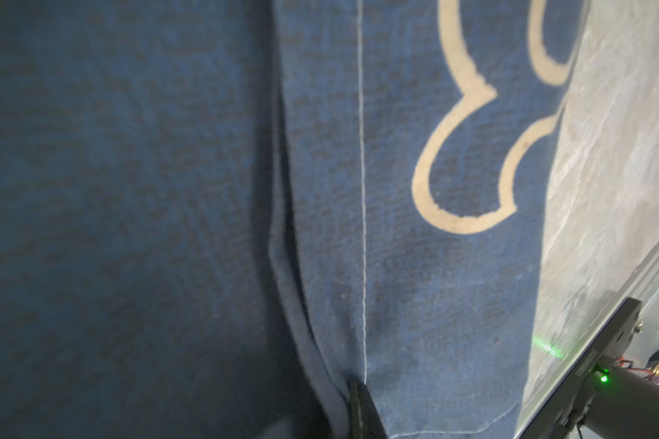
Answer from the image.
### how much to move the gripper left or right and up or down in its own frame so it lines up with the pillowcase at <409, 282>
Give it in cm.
right 1.9 centimetres, then up 3.8 centimetres

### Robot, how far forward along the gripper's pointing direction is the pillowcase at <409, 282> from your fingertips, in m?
0.007 metres

